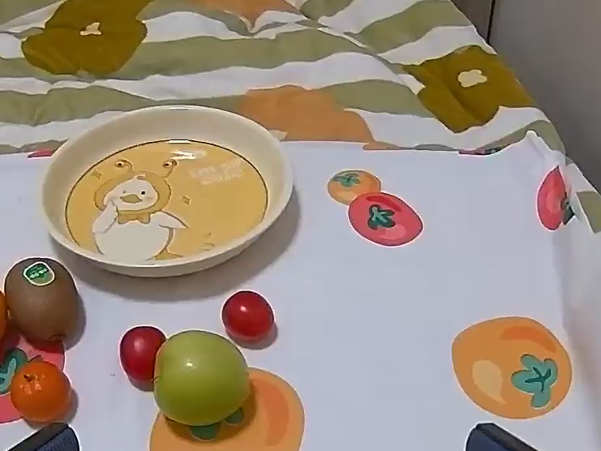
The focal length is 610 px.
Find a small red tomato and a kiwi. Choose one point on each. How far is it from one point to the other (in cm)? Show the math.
Small red tomato: at (247, 315), depth ≈ 38.5 cm
Kiwi: at (40, 289), depth ≈ 37.6 cm
Offset in the image plane ≈ 13.7 cm
Depth offset = 38.5 - 37.6 = 0.9 cm
Distance = √(offset in the image plane² + depth offset²) = √(13.7² + 0.9²) = 13.7 cm
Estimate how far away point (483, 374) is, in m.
0.38
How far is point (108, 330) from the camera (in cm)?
40.2
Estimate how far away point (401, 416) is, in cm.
36.2
